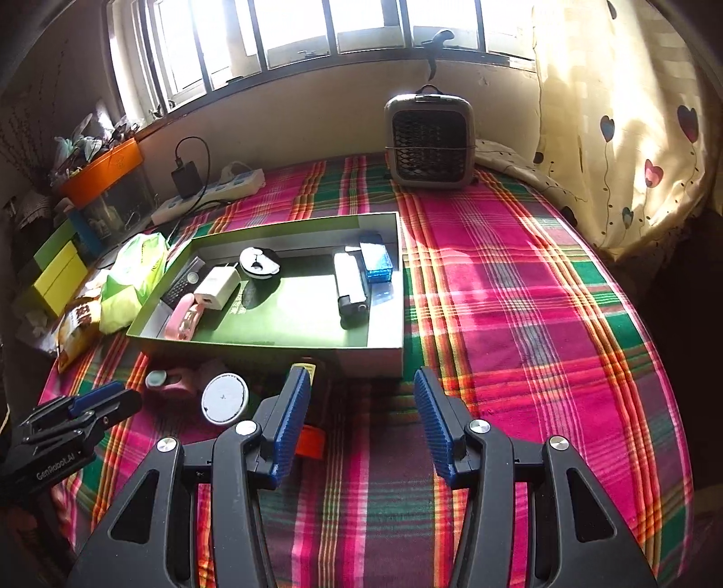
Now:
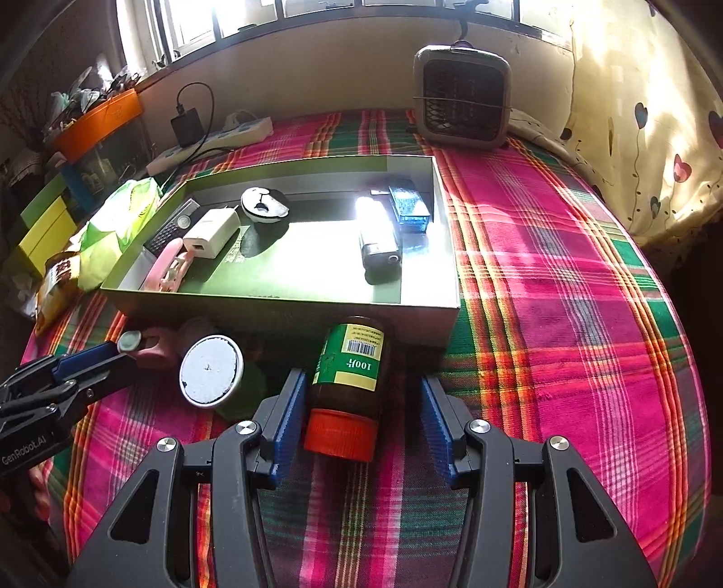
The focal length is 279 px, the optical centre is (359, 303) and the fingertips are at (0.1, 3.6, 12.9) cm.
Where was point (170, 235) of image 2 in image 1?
[182, 290]
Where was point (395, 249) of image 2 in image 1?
[364, 299]
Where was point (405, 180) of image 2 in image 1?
[375, 235]
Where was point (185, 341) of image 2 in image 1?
[203, 378]
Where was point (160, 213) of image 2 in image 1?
[171, 269]
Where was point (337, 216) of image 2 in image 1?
[319, 271]
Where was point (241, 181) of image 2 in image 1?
[239, 240]
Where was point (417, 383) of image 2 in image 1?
[381, 404]
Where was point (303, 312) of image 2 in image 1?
[292, 357]
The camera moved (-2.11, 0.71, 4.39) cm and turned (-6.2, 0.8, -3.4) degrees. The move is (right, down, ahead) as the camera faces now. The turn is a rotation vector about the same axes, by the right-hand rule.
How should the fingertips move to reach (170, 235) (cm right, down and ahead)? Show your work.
In image 1: (182, 290)
Lens distortion: too large to triangulate
Depth ≈ 18.9 cm
Right of the camera ≈ -15.8 cm
Down from the camera ≈ -5.7 cm
Offset = (right, down, depth) - fingertips = (-15.8, -5.7, 18.9) - (0.1, 3.6, 12.9) = (-15.9, -9.3, 6.0) cm
Would closing now pinch that exact spot? no
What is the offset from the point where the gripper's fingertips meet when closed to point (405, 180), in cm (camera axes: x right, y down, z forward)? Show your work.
In image 1: (375, 235)
Lens distortion: too large to triangulate
Depth ≈ 20.4 cm
Right of the camera ≈ 3.6 cm
Down from the camera ≈ -9.8 cm
Offset = (right, down, depth) - fingertips = (3.6, -9.8, 20.4) - (0.1, 3.6, 12.9) = (3.5, -13.4, 7.5) cm
Would closing now pinch that exact spot? no
